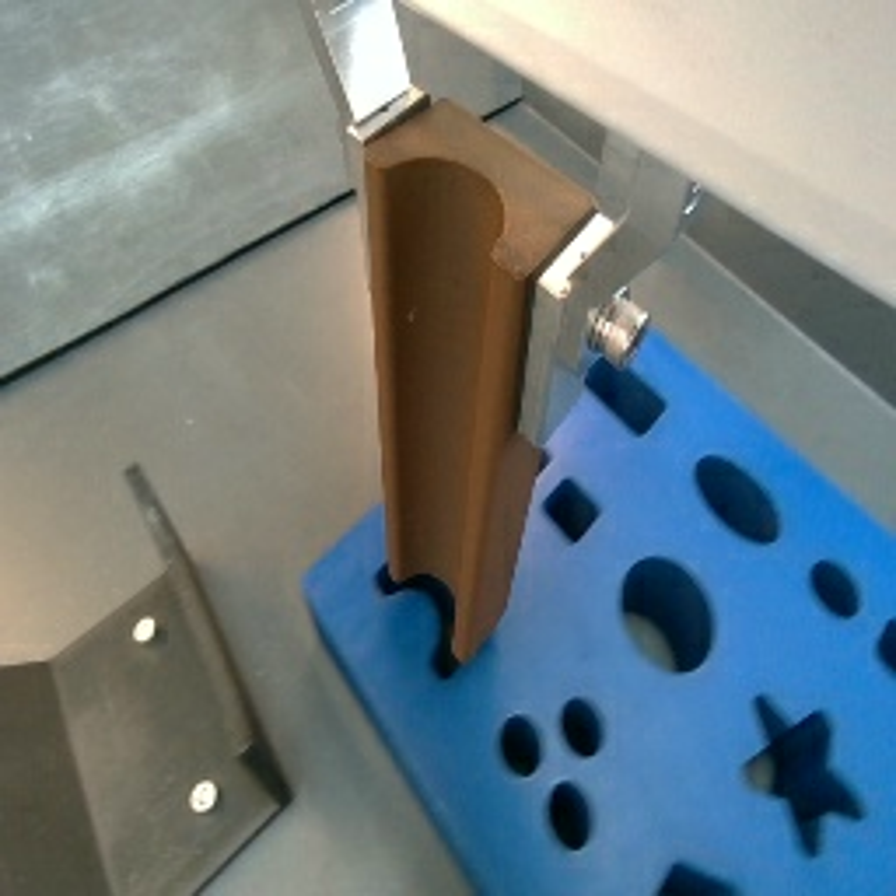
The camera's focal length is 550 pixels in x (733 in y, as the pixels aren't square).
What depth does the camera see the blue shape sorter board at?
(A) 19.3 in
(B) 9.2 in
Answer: (B) 9.2 in
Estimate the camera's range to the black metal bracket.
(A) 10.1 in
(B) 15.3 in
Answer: (A) 10.1 in
